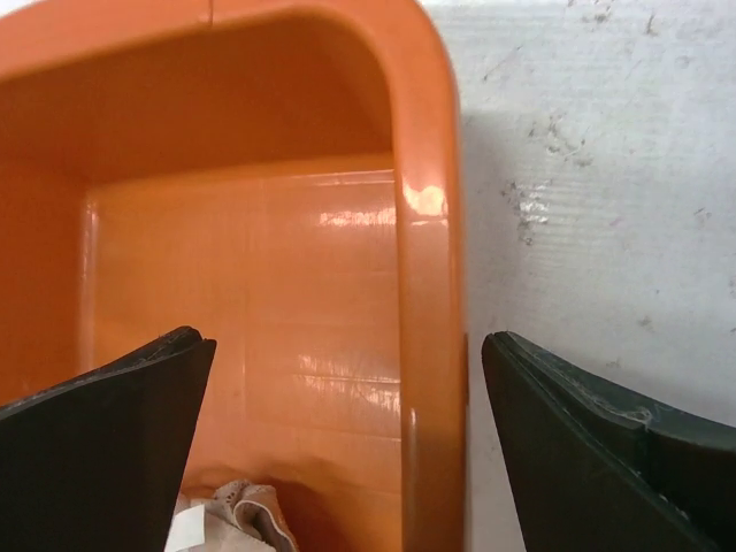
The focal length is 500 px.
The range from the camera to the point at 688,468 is 60 millimetres.
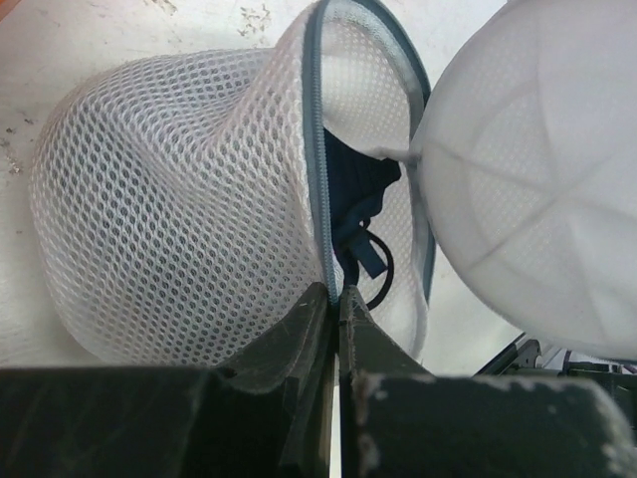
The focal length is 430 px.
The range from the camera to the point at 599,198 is 147 millimetres.
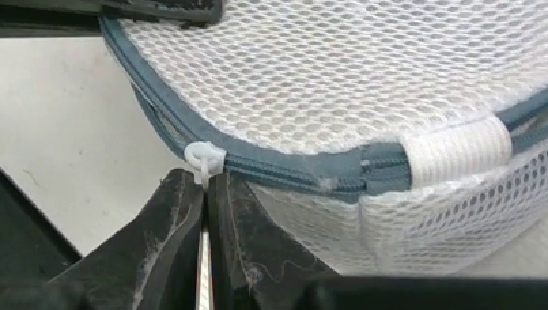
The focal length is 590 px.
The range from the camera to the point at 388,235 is 153 millimetres.
